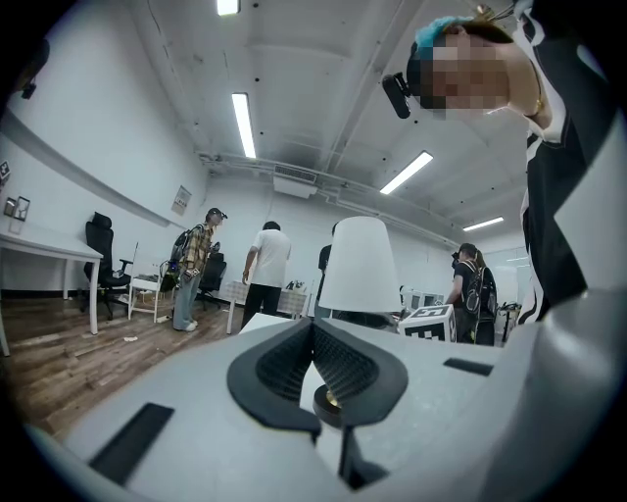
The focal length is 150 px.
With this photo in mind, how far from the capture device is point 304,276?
3289mm

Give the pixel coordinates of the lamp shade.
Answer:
[360,264]

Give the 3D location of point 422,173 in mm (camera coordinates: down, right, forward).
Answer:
(-1706, 2418, 2618)

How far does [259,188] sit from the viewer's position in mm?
3322

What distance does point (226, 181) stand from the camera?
319.7 cm

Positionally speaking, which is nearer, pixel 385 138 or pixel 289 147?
pixel 385 138

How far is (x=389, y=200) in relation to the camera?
370.1 cm

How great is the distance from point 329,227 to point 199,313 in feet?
10.260

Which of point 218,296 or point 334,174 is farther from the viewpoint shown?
point 334,174

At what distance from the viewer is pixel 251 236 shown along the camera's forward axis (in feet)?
10.485

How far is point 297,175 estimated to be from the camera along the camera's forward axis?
2.752m

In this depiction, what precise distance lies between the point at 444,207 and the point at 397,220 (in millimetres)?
1975

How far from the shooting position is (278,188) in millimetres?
3166

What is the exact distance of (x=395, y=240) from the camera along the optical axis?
3.766 metres

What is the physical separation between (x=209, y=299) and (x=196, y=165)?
2867mm

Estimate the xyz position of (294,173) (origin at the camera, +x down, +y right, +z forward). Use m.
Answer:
(-1.532, -0.380, 2.733)

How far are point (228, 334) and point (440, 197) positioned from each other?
17.864 ft

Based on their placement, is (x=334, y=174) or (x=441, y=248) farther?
(x=441, y=248)
